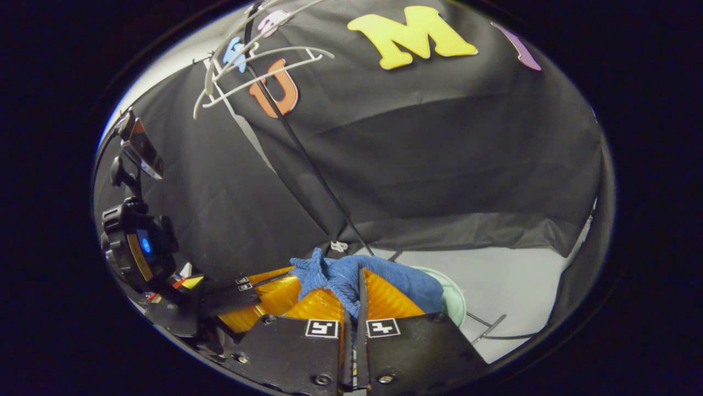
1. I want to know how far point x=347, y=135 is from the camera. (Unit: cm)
63.8
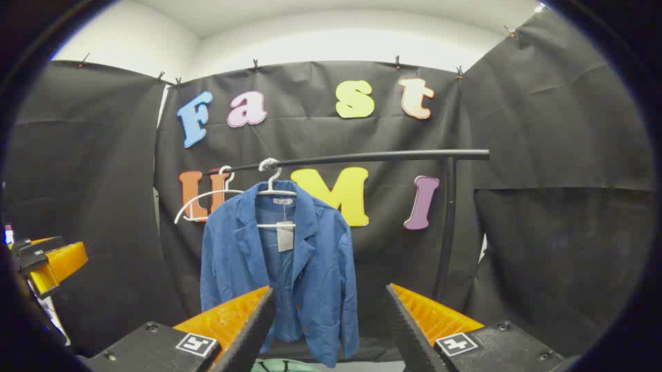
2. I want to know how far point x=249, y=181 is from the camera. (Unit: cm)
100.5
